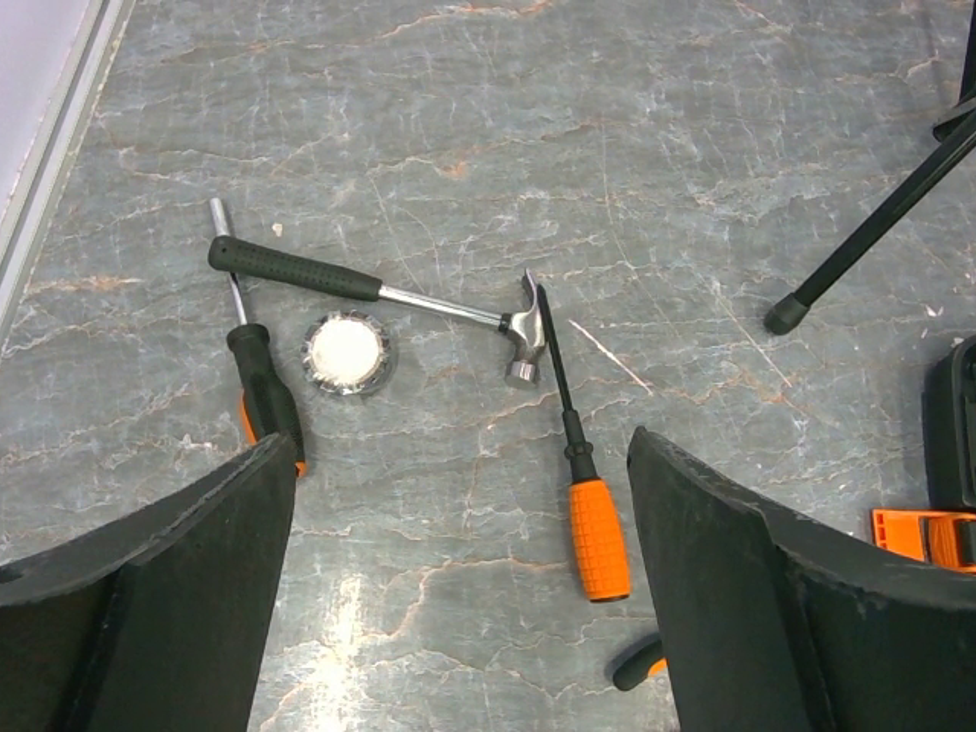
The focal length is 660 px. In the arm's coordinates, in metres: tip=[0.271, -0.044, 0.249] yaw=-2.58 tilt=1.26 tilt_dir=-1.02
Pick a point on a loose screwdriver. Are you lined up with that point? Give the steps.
Loose screwdriver: at (586, 490)
Spot straight below the gripper: (452, 560)
Offset right in the image ≈ 0.073 m
Offset up in the image ≈ 0.035 m
Image right, in the arm's axes = (cos(yaw), sin(yaw)) = (cos(-2.58), sin(-2.58)) = (-0.846, -0.533)
Image up, in the arm's axes = (-sin(yaw), cos(yaw)) = (0.533, -0.846)
Move = offset right × image right + offset up × image up = 0.073 × (-0.846, -0.533) + 0.035 × (0.533, -0.846) = (-0.043, -0.069) m
Target = tip + move = (0.271, -0.044) + (-0.043, -0.069) = (0.228, -0.113) m
Distance to move = √((-0.043)² + (-0.069)²) = 0.081 m
Lined up (within 0.02 m)? 0.081 ≥ 0.02, so no
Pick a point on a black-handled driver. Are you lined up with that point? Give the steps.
Black-handled driver: at (258, 374)
Spot straight below the gripper: (452, 560)
Offset right in the image ≈ -0.112 m
Offset up in the image ≈ 0.099 m
Image right, in the arm's axes = (cos(yaw), sin(yaw)) = (cos(-2.58), sin(-2.58)) = (-0.846, -0.533)
Image up, in the arm's axes = (-sin(yaw), cos(yaw)) = (0.533, -0.846)
Move = offset right × image right + offset up × image up = -0.112 × (-0.846, -0.533) + 0.099 × (0.533, -0.846) = (0.148, -0.024) m
Target = tip + move = (0.271, -0.044) + (0.148, -0.024) = (0.419, -0.068) m
Distance to move = √(0.148² + (-0.024)²) = 0.150 m
Lined up (within 0.02 m)? 0.150 ≥ 0.02, so no
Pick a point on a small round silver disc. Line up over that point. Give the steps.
Small round silver disc: at (346, 351)
Spot straight below the gripper: (452, 560)
Offset right in the image ≈ -0.063 m
Offset up in the image ≈ 0.115 m
Image right, in the arm's axes = (cos(yaw), sin(yaw)) = (cos(-2.58), sin(-2.58)) = (-0.846, -0.533)
Image up, in the arm's axes = (-sin(yaw), cos(yaw)) = (0.533, -0.846)
Move = offset right × image right + offset up × image up = -0.063 × (-0.846, -0.533) + 0.115 × (0.533, -0.846) = (0.115, -0.064) m
Target = tip + move = (0.271, -0.044) + (0.115, -0.064) = (0.386, -0.108) m
Distance to move = √(0.115² + (-0.064)²) = 0.132 m
Lined up already (within 0.02 m)? 0.132 ≥ 0.02, so no
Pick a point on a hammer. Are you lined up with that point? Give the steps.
Hammer: at (378, 290)
Spot straight below the gripper: (452, 560)
Offset right in the image ≈ -0.047 m
Offset up in the image ≈ 0.156 m
Image right, in the arm's axes = (cos(yaw), sin(yaw)) = (cos(-2.58), sin(-2.58)) = (-0.846, -0.533)
Image up, in the arm's axes = (-sin(yaw), cos(yaw)) = (0.533, -0.846)
Move = offset right × image right + offset up × image up = -0.047 × (-0.846, -0.533) + 0.156 × (0.533, -0.846) = (0.123, -0.107) m
Target = tip + move = (0.271, -0.044) + (0.123, -0.107) = (0.394, -0.151) m
Distance to move = √(0.123² + (-0.107)²) = 0.163 m
Lined up (within 0.02 m)? 0.163 ≥ 0.02, so no
